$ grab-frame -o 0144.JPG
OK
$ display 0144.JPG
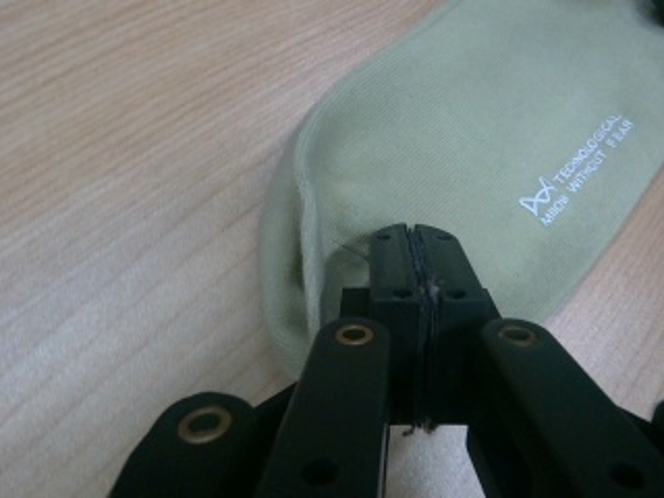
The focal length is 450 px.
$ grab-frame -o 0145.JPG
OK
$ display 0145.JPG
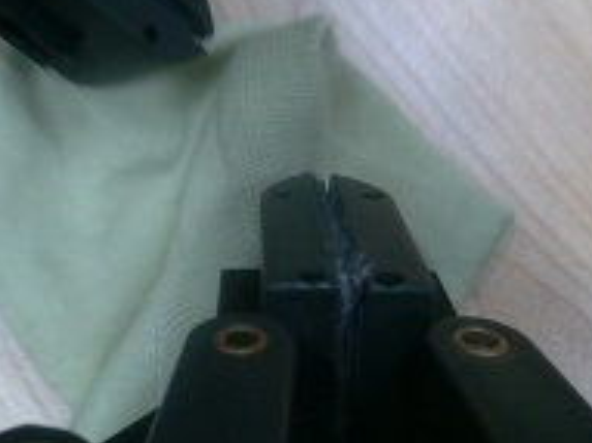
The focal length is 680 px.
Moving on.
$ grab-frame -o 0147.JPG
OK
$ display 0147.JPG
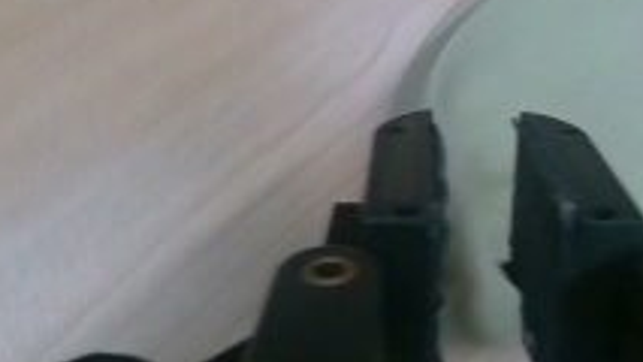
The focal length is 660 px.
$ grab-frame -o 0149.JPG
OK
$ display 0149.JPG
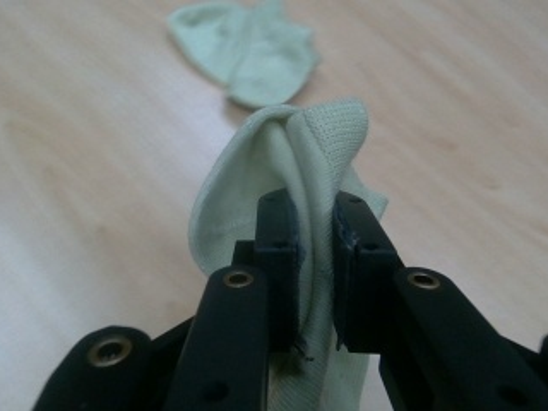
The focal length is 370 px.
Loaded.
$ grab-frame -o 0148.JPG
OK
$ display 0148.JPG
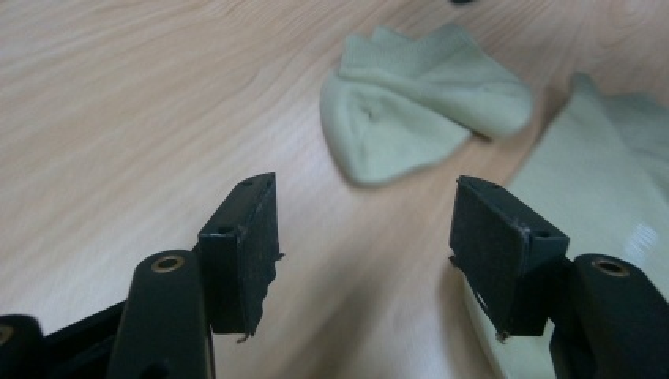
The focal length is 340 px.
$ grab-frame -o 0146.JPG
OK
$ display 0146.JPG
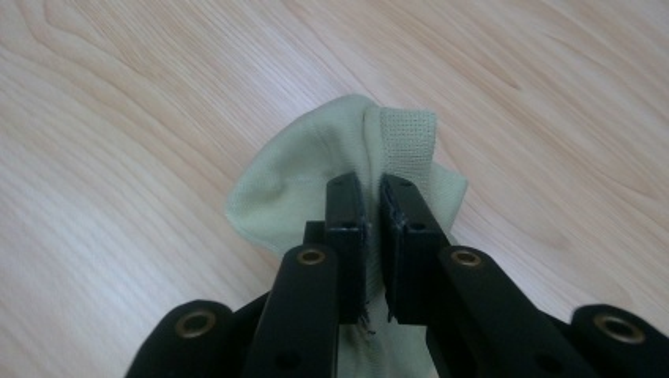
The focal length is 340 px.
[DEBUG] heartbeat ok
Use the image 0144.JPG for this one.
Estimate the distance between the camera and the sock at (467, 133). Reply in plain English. That's 11.2 cm.
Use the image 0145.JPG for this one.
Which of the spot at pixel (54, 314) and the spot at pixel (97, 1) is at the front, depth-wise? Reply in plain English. The spot at pixel (97, 1), by the look of it.
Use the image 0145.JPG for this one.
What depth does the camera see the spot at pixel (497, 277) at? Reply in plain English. 12.5 cm, roughly.
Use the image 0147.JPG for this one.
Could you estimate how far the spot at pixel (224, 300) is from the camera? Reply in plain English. Roughly 14.0 cm from the viewpoint.
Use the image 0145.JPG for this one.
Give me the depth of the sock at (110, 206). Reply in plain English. Its depth is about 12.3 cm.
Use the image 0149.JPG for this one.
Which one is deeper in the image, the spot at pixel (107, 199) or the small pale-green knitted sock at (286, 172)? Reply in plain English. Looks like the spot at pixel (107, 199).
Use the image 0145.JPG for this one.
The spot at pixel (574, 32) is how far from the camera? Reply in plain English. Somewhere near 13.8 cm.
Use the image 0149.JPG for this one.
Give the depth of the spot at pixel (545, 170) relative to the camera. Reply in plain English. 29.3 cm from the camera.
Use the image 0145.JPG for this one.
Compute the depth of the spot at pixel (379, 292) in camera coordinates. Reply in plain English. About 7.3 cm from the camera.
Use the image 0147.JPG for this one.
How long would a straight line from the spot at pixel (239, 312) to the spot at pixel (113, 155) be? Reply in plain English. The distance is about 4.4 cm.
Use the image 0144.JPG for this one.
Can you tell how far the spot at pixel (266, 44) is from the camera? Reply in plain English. Around 13.4 cm.
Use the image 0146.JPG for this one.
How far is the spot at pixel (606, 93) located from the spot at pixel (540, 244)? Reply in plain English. Close to 11.3 cm.
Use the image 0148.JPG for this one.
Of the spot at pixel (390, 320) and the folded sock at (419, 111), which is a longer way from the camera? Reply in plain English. Farther: the folded sock at (419, 111)
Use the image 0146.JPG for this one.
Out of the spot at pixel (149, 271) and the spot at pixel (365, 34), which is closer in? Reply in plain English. The spot at pixel (149, 271), I think.
